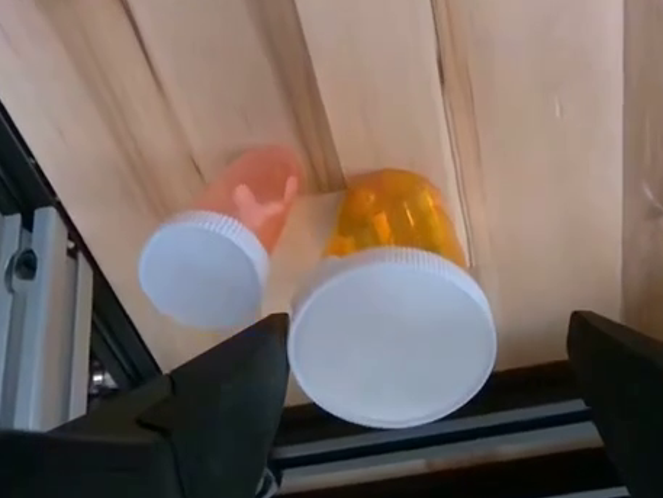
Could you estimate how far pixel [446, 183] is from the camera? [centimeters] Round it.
15 centimeters
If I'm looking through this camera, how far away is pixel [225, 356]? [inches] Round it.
3 inches
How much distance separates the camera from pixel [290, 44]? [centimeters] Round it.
14 centimeters
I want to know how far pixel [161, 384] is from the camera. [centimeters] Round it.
7 centimeters
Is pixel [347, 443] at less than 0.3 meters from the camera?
yes
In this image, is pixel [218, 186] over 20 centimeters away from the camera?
no
